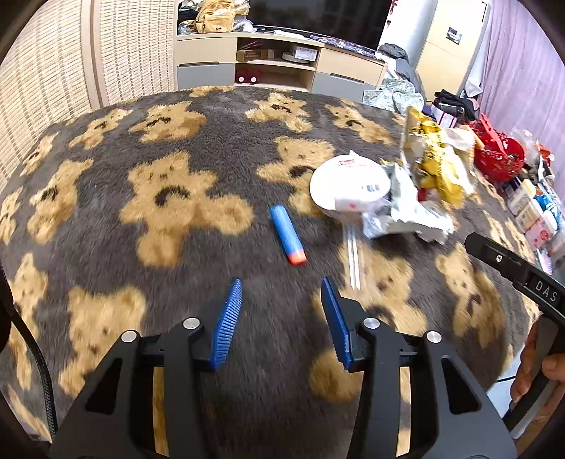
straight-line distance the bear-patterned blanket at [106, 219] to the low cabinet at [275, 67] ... 149.0 centimetres
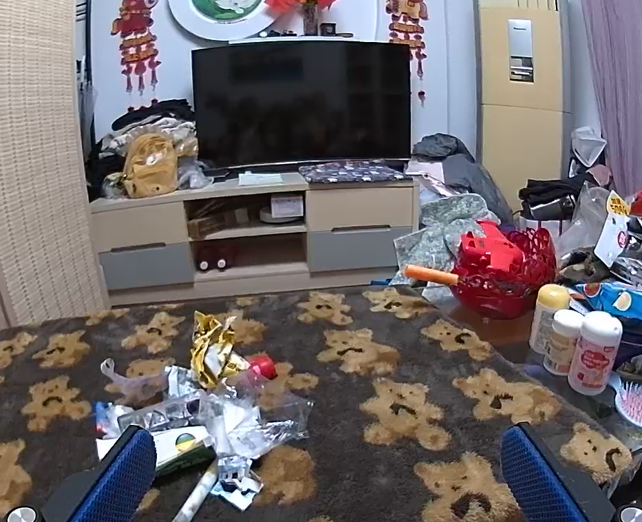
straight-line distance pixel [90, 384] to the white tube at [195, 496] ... 28.8 centimetres
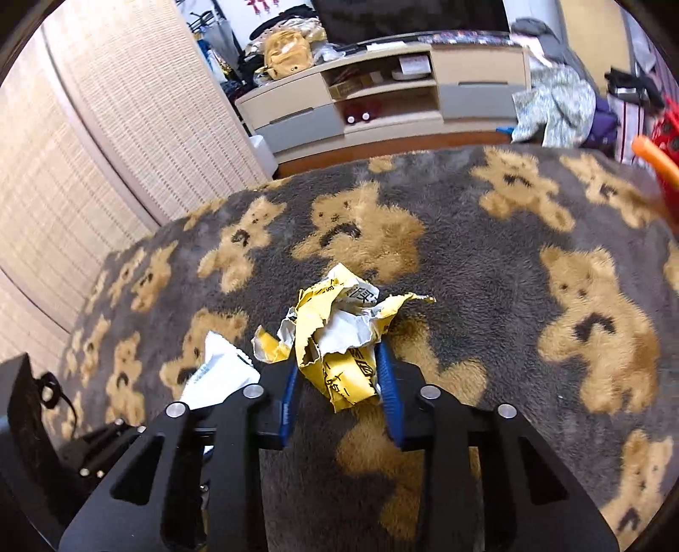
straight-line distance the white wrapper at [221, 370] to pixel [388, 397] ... 13.3 centimetres
